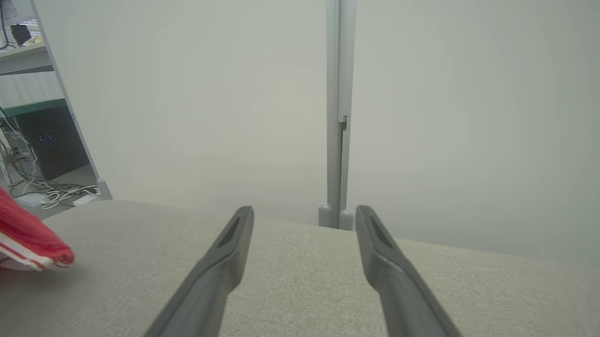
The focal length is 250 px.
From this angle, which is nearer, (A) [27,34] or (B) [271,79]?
(B) [271,79]

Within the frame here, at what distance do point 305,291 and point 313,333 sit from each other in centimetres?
5.4

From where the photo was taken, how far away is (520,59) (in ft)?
1.554

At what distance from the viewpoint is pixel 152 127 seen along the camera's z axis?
2.830 feet

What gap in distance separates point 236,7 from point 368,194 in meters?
0.569

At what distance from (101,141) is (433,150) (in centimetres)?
113.8

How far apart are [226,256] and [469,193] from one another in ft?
2.169

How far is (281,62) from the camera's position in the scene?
2.120ft

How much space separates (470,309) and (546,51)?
0.492 meters

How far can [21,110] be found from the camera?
1.517 m

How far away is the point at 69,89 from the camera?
0.918 metres

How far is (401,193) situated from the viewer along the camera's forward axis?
0.643 meters

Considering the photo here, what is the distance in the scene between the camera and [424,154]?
0.591 metres

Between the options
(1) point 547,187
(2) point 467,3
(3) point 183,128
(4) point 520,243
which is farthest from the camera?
(3) point 183,128

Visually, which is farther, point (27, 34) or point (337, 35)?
point (27, 34)

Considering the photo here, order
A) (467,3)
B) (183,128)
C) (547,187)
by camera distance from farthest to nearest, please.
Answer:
(183,128)
(547,187)
(467,3)

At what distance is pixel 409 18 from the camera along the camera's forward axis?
51.4cm

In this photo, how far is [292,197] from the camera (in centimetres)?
78.1

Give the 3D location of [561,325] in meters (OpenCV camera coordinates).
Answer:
(0.275, 0.163, 0.237)

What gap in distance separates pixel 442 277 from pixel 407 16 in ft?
1.587

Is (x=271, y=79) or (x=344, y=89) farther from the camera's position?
(x=271, y=79)

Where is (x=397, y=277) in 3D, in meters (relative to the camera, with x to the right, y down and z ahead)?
(0.029, 0.032, 0.072)

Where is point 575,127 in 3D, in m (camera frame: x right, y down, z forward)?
(0.536, -0.082, 0.475)
